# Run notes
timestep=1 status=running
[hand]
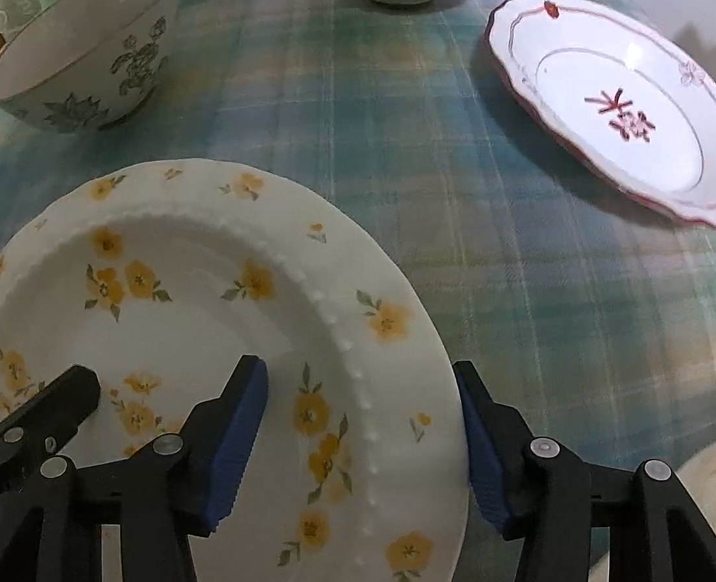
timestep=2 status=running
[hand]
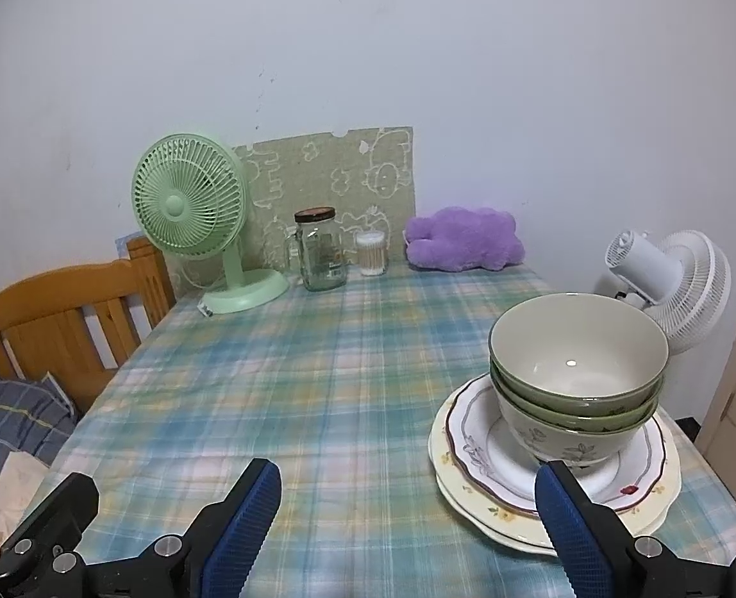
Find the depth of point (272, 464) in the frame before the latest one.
0.12 m.
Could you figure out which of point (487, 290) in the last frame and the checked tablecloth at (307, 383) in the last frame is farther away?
Point (487, 290) in the last frame.
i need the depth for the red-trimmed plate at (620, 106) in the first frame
0.18 m.
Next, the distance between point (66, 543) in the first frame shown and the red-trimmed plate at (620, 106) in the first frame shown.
0.28 m.
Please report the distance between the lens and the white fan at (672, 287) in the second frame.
0.61 m.
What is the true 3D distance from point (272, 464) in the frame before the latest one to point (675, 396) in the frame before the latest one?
0.16 m.
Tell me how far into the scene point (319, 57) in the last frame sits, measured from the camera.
0.66 m.
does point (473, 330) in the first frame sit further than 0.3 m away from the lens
No.
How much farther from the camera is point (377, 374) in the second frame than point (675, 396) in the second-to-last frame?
0.32 m.
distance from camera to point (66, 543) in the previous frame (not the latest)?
0.05 m.
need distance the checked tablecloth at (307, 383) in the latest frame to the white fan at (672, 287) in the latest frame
0.70 m.
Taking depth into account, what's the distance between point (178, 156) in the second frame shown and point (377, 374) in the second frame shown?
0.44 m.
